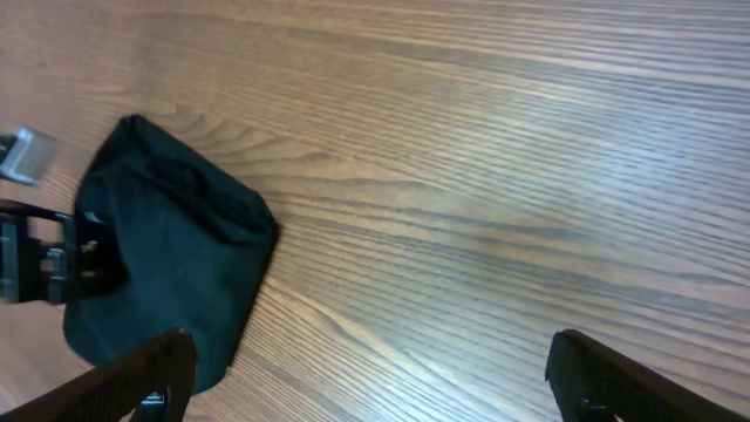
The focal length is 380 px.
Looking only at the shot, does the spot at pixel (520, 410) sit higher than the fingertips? No.
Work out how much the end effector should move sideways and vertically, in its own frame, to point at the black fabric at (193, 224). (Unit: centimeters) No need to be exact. Go 14 cm to the left and 7 cm down.
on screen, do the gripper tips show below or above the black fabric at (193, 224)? The gripper tips appear below the black fabric at (193, 224) in the shot.
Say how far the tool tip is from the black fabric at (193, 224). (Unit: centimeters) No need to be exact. About 25 cm from the black fabric at (193, 224).
